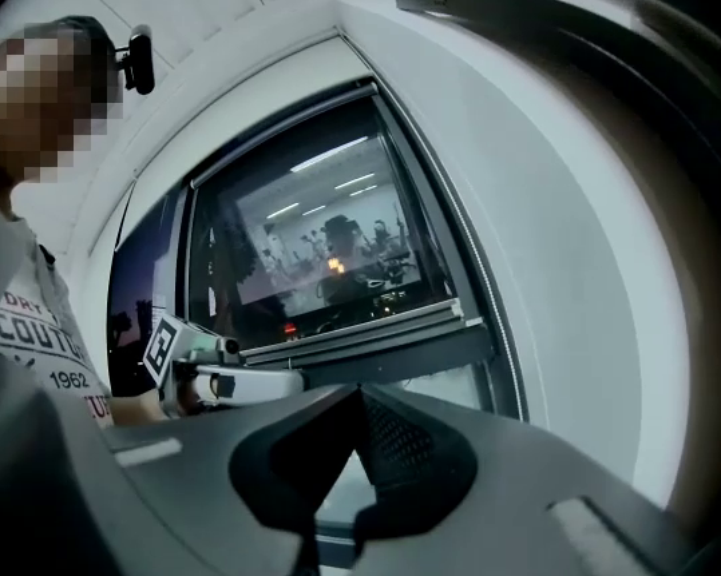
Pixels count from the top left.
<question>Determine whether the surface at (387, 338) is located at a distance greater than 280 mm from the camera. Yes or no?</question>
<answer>Yes.</answer>
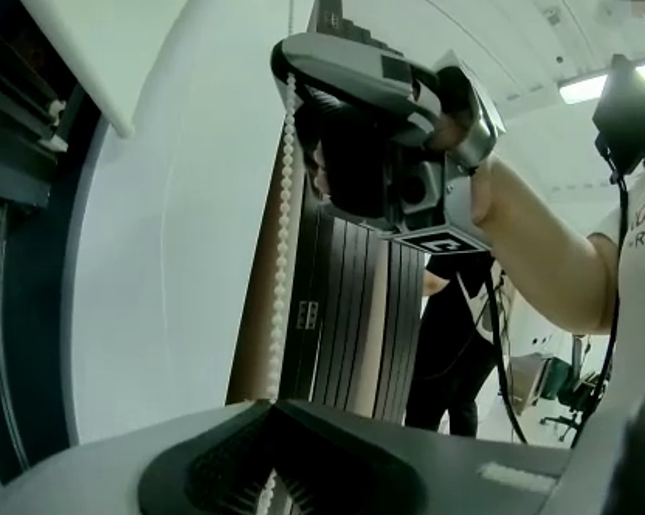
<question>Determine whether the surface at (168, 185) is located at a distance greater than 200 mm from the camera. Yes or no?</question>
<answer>Yes.</answer>
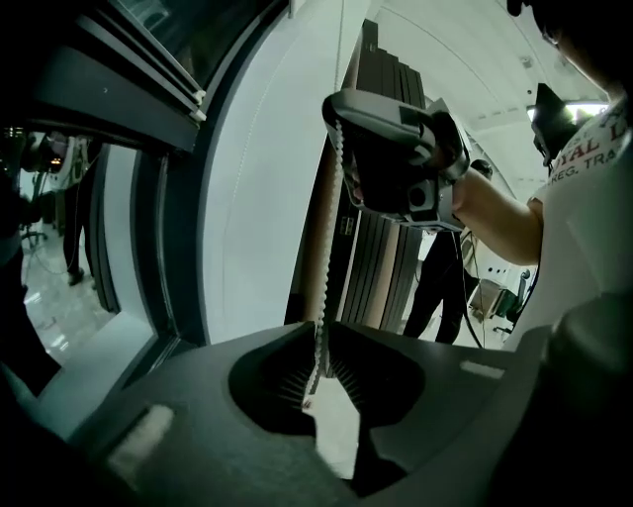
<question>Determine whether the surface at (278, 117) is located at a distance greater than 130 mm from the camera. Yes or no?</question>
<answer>Yes.</answer>
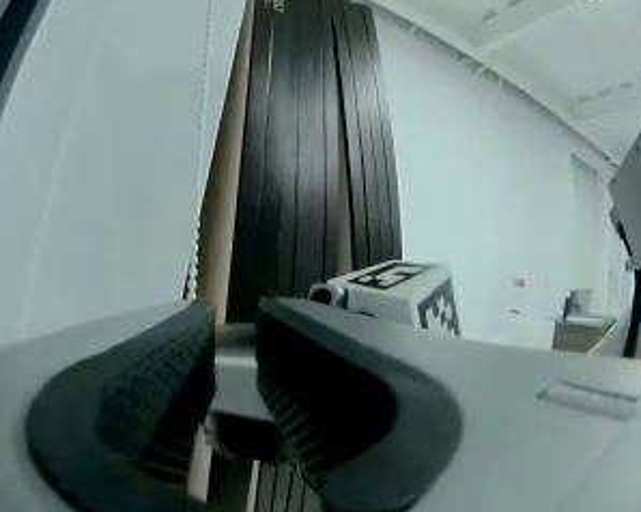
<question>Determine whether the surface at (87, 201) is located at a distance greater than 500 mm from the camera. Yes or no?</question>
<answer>No.</answer>
